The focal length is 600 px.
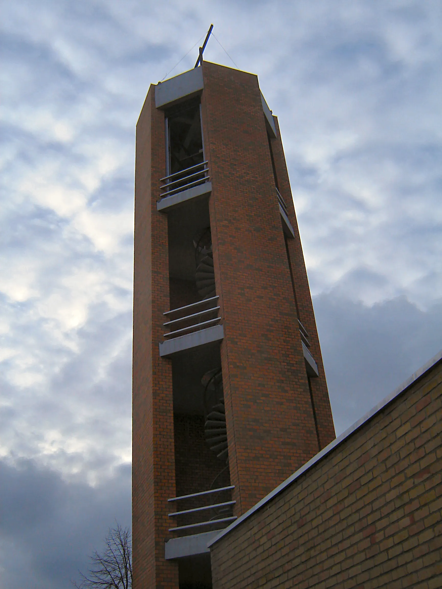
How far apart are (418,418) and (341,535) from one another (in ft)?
4.51

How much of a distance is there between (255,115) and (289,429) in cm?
846

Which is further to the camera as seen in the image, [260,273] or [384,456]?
[260,273]

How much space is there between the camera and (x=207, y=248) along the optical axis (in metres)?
14.5

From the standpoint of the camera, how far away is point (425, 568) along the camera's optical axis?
4.19 metres

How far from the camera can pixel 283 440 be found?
1055 centimetres

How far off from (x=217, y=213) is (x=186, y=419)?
4995mm

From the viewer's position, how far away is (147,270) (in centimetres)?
1334

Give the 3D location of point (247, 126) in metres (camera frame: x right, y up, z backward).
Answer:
(0.67, 4.25, -15.12)

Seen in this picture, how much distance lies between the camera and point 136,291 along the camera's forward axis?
45.6 feet

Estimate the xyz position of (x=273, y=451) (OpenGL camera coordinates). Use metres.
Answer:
(0.90, -2.70, -10.34)

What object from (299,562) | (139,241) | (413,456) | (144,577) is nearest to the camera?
(413,456)

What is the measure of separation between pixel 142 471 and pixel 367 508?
7.04 metres

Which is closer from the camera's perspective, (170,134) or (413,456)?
(413,456)

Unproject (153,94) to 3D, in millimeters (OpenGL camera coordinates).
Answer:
(-1807, 5386, -16141)

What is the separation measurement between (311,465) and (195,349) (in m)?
6.36

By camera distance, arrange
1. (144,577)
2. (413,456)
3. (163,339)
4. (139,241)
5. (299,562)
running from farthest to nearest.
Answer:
1. (139,241)
2. (163,339)
3. (144,577)
4. (299,562)
5. (413,456)

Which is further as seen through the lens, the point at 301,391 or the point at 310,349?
the point at 310,349

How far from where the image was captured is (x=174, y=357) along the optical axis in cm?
1217

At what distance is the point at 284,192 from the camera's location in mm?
16547

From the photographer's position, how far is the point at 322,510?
541cm

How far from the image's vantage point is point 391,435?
15.4ft

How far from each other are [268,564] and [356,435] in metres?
2.06
